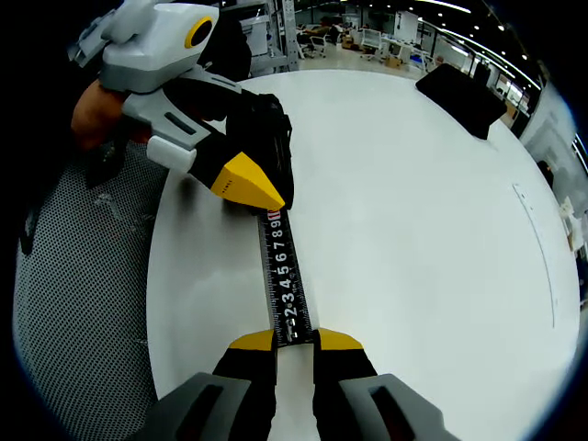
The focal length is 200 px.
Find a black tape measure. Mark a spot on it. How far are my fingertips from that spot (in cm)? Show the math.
Where the fingertips would meet: at (301, 322), depth ~ 12.5 cm
Black tape measure: at (285, 289), depth ~ 11.8 cm
Ahead = object depth - fingertip depth = 11.8 - 12.5 = -0.7 cm
Right of the fingertips ~ -1.1 cm
Down from the fingertips ~ -2.6 cm
Total distance = sqrt(ahead**2 + right**2 + down**2) = sqrt((-0.7)**2 + (-1.1)**2 + (-2.6)**2) = 2.9 cm
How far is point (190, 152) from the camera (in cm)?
10.0
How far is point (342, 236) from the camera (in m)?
0.157
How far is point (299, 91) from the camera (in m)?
0.285
